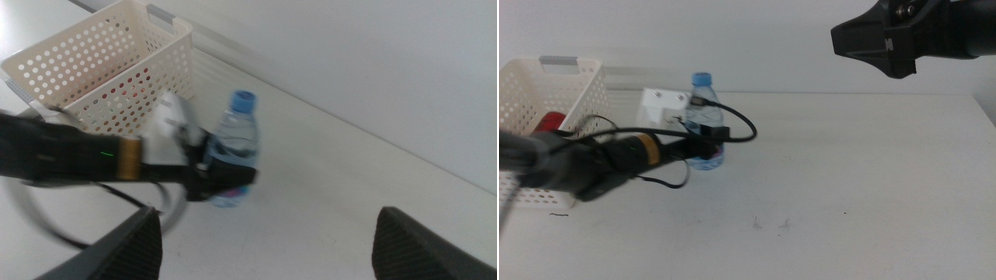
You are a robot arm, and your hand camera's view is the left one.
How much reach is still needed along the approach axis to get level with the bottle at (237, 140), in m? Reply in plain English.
Moving straight along its axis, the tool tip reaches the level of the bottle at (237, 140) after 0.28 meters.
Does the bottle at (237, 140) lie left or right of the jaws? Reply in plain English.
The bottle at (237, 140) is positioned to the gripper's left.
